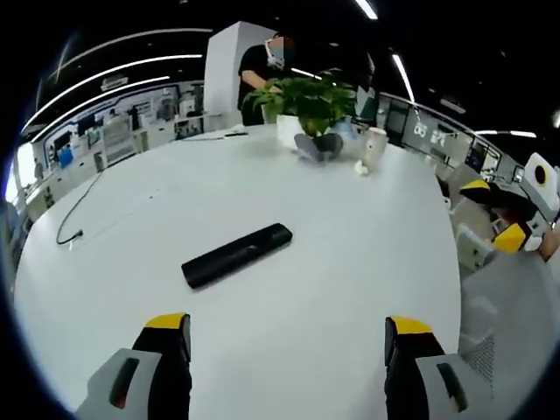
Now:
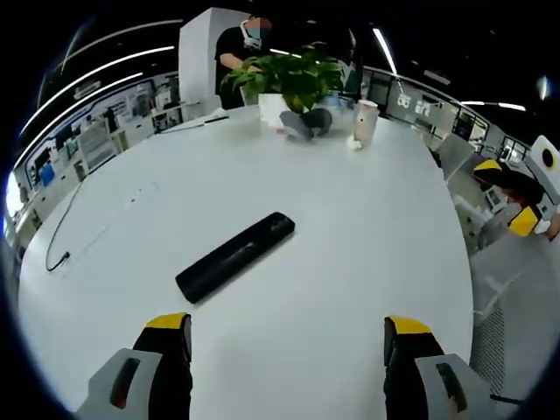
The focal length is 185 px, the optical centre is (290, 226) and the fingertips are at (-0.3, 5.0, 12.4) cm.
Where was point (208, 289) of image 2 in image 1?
[210, 278]
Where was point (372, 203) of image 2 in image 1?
[369, 223]
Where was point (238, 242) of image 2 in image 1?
[241, 243]
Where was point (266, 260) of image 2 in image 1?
[264, 261]
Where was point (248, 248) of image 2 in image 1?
[249, 249]
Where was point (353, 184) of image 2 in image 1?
[354, 205]
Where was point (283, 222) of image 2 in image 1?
[283, 232]
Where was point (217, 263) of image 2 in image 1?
[220, 258]
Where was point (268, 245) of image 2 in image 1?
[267, 249]
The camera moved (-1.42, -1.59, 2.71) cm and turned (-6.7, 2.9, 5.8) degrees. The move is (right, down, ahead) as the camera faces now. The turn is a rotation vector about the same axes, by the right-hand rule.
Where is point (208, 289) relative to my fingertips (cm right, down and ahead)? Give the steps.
Same point in image 1: (210, 278)
Lens distortion: large, but it mostly cancels out here
With the camera's turn undone = (210, 278) rotated by (6.7, -2.9, -5.8) degrees = (206, 264)
Shift in y = 264 - 289 = -25 px
Pixels from centre = 264 - 226 = 38 px
Depth = (focal length * move down - pixels from centre * move ahead) / shift = (185 * (-1.59) - 38 * 2.71) / (-25) = (-294.15 - 102.98) / (-25) = -397.13 / (-25) = 15.9 cm
Right of the camera: about -7.9 cm
Down from the camera: about 6.1 cm
From the fingertips = (right, down, depth) - fingertips = (-7.9, 6.1, 15.9) - (-0.3, 5.0, 12.4) = (-7.6, 1.1, 3.5) cm
Between the fingers? no
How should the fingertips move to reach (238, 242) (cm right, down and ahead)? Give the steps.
Same point in image 1: (241, 243)
Lens distortion: small
With the camera's turn undone = (241, 243) rotated by (6.7, -2.9, -5.8) degrees = (232, 227)
Shift in y = 227 - 242 = -15 px
Pixels from centre = 227 - 226 = 1 px
Depth = (focal length * move down - pixels from centre * move ahead) / shift = (185 * (-1.59) - 1 * 2.71) / (-15) = (-294.15 - 2.71) / (-15) = -296.86 / (-15) = 19.8 cm
Right of the camera: about -5.8 cm
Down from the camera: about 1.8 cm
From the fingertips = (right, down, depth) - fingertips = (-5.8, 1.8, 19.8) - (-0.3, 5.0, 12.4) = (-5.5, -3.2, 7.4) cm
Between the fingers? no
